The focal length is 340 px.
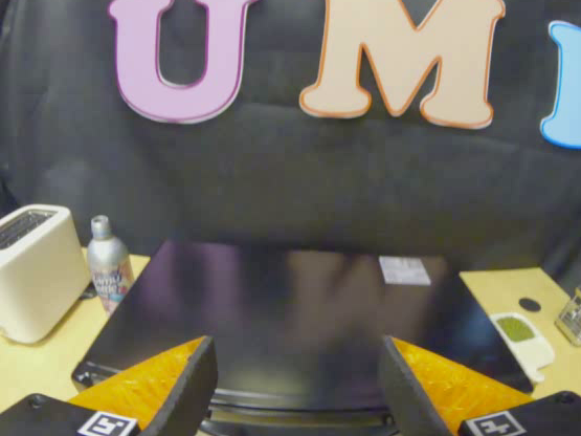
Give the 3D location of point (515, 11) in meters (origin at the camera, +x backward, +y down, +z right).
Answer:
(-0.416, -0.440, 0.412)

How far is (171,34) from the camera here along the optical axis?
492 millimetres

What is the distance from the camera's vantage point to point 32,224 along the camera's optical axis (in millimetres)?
421

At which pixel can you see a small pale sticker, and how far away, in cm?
(404, 271), 33.3 cm

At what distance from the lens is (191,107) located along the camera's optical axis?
1.810 feet

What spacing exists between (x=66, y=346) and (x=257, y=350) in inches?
14.54

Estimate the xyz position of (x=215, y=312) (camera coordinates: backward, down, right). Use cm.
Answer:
(-25.4, 8.5, -5.9)

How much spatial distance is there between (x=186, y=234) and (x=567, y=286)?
0.990 m

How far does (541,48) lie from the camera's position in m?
0.445

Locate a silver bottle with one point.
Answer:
(109,263)

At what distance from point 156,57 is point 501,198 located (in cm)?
72.3

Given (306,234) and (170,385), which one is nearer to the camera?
(170,385)

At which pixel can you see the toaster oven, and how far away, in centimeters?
(281, 315), 25.9 centimeters

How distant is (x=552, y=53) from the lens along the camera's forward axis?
0.446m

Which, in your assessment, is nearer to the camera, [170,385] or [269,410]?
[170,385]

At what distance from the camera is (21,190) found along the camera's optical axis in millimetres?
627

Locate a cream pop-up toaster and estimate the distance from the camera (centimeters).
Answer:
[21, 271], 34.6 centimeters

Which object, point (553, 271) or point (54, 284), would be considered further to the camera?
point (553, 271)

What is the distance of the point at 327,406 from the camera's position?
174 millimetres

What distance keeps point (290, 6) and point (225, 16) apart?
0.109 meters

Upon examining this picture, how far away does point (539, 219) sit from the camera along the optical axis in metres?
0.608
